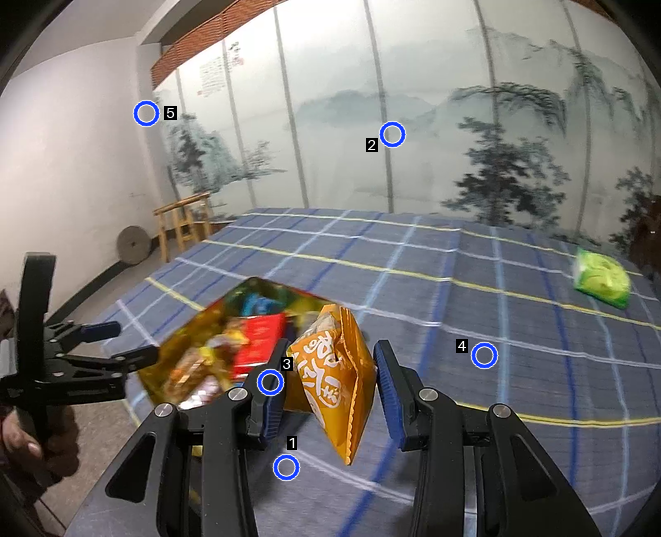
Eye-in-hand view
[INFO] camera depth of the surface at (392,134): 99 centimeters.
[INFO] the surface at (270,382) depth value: 8 centimeters.
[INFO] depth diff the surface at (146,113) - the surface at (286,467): 183 centimeters.
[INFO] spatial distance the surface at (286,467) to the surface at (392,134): 120 centimeters.
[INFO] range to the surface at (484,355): 26 centimeters.
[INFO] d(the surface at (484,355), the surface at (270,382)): 28 centimeters.
